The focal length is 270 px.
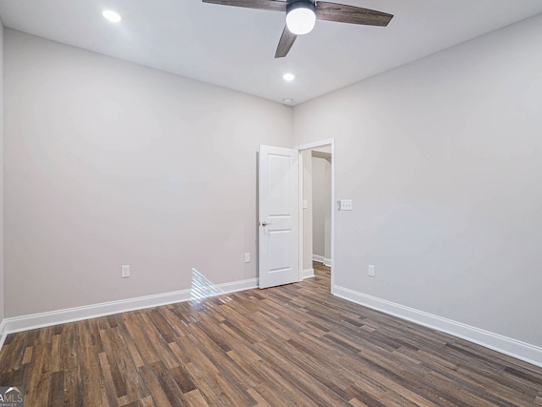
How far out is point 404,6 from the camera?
2.25m

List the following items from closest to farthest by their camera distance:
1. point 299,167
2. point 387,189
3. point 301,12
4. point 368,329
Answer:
point 301,12 → point 368,329 → point 387,189 → point 299,167

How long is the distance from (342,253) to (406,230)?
95 centimetres

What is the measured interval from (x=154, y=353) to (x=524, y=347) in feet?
10.3

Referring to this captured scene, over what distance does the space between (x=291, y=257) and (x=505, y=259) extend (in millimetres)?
2659

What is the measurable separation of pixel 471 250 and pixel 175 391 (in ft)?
9.36

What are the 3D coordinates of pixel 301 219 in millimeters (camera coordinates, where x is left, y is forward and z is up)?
(-505, 4565, -269)

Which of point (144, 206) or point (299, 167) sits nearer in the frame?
point (144, 206)

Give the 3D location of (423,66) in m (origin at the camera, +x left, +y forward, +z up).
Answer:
(-1.68, 3.04, 1.51)

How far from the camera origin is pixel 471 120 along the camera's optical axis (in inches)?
106

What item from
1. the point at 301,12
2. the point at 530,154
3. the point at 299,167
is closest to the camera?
the point at 301,12

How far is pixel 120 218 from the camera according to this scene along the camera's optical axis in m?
3.16

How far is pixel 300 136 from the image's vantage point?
458 centimetres

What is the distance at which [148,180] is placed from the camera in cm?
333

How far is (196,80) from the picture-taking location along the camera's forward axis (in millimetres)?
3700

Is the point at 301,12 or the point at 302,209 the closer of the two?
the point at 301,12

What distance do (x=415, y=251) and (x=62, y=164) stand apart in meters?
3.94

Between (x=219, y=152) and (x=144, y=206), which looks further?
(x=219, y=152)

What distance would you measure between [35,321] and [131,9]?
3079mm

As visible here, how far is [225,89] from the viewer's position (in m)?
3.96

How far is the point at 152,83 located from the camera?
3365mm

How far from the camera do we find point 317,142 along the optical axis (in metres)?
4.25

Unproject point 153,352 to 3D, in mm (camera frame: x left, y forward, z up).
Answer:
(1003, 2331, -1271)
